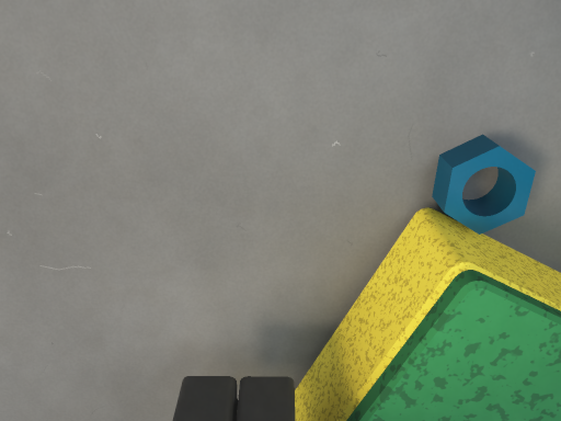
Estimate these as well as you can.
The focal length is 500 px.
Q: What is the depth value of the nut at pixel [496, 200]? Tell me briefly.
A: Estimated at 12.3 centimeters.
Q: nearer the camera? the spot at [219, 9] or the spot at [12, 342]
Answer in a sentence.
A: That would be the spot at [219, 9].
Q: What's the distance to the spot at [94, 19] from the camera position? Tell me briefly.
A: Depth: 11.0 centimeters.
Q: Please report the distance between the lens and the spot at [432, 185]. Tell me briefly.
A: Somewhere near 12.7 centimeters.
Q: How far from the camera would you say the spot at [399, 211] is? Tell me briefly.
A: 12.9 centimeters from the camera.
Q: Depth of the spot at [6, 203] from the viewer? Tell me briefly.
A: Approximately 12.7 centimeters.
